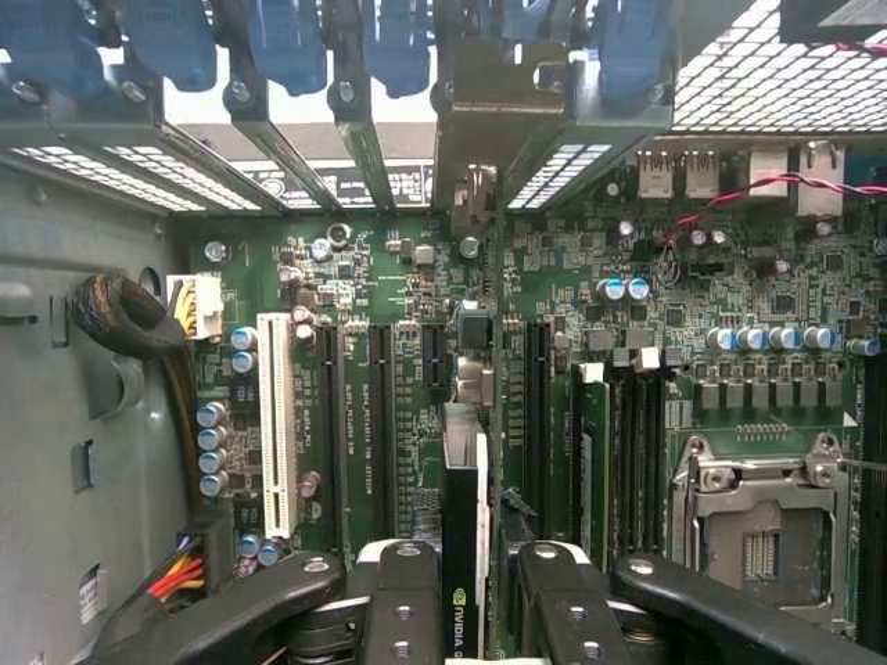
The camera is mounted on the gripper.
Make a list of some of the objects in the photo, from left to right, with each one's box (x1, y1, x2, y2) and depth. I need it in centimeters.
black cable bundle: [72, 273, 186, 360], 15.3 cm
black cable bundle: [93, 538, 202, 654], 16.7 cm
green motherboard: [190, 197, 886, 635], 21.9 cm

